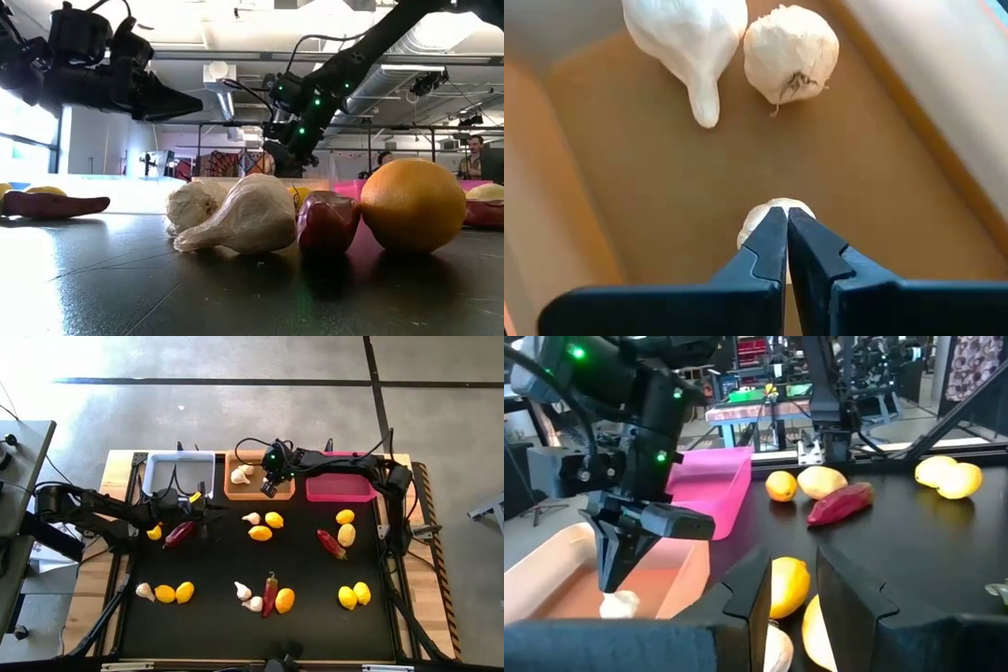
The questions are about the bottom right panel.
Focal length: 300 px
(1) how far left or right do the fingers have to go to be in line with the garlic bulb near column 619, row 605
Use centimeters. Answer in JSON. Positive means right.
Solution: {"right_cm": -16.0}
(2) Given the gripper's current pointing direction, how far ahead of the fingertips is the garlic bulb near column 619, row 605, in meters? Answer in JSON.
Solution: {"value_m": 0.151}
